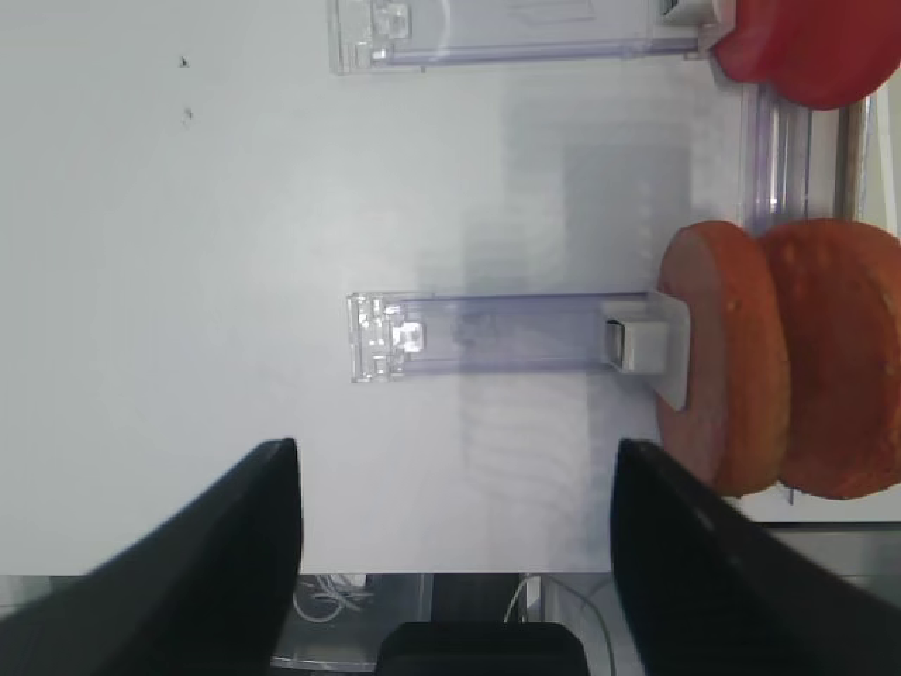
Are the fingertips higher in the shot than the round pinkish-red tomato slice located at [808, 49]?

No.

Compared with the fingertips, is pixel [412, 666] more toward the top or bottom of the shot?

Pixel [412, 666] is closer to the bottom edge than the fingertips.

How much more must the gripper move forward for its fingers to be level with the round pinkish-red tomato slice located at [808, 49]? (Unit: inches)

Roughly 5.4 inches.

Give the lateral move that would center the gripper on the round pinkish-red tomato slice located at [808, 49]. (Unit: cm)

Should be 11.7 centimetres to the right.

